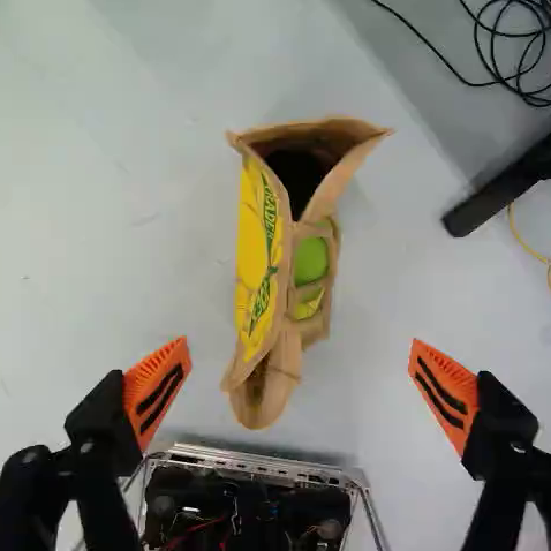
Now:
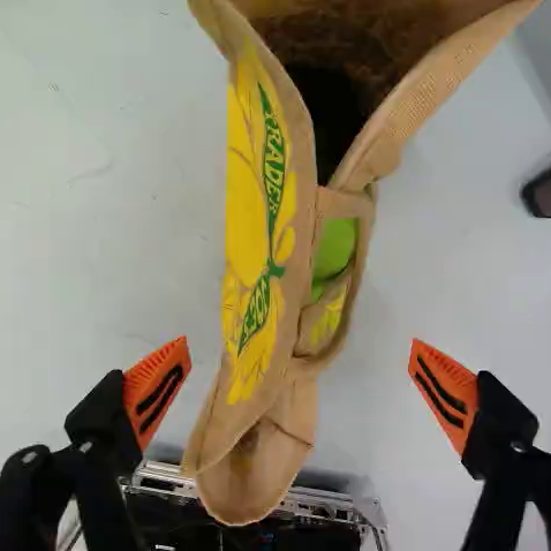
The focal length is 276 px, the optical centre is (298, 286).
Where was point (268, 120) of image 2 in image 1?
[265, 188]
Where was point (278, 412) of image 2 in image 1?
[277, 359]
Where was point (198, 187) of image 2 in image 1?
[216, 226]
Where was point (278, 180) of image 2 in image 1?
[272, 219]
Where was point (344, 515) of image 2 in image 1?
[336, 482]
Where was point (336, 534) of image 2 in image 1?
[330, 497]
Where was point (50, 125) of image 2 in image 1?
[113, 188]
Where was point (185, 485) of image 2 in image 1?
[205, 459]
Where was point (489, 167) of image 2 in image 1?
[416, 204]
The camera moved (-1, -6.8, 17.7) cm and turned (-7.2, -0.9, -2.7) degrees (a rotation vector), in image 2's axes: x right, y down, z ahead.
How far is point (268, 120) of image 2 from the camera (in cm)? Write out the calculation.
Same point in image 1: (265, 188)
Lens distortion: small
Without the rotation = (265, 188) rotated by (7.2, 0.9, 2.7) degrees = (273, 146)
Shift in y = 146 - 120 = 26 px
Pixels from centre = 146 - 286 = -140 px
Depth = (focal length * move down - pixels from centre * move ahead) / shift = (276 * (-6.8) - (-140) * 17.7) / 26 = (-1876.8 - (-2478)) / 26 = 601.2 / 26 = 23.1 cm
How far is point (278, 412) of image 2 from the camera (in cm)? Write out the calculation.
Same point in image 1: (277, 359)
Lens distortion: small
Without the rotation = (277, 359) rotated by (7.2, 0.9, 2.7) degrees = (279, 322)
Shift in y = 322 - 412 = -90 px
Pixels from centre = 322 - 286 = 36 px
Depth = (focal length * move down - pixels from centre * move ahead) / shift = (276 * (-6.8) - 36 * 17.7) / (-90) = (-1876.8 - 637.2) / (-90) = -2514 / (-90) = 27.9 cm
